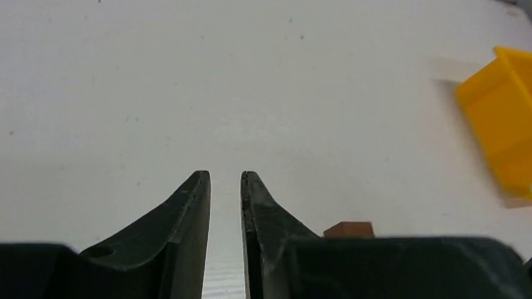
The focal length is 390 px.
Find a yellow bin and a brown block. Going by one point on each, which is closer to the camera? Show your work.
Yellow bin: pixel (504, 101), depth ≈ 45.0 cm
Brown block: pixel (345, 229), depth ≈ 29.5 cm
Depths: 29.5 < 45.0
Answer: brown block
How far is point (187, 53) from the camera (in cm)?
37.8
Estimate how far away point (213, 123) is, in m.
0.348
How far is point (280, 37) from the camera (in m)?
0.437
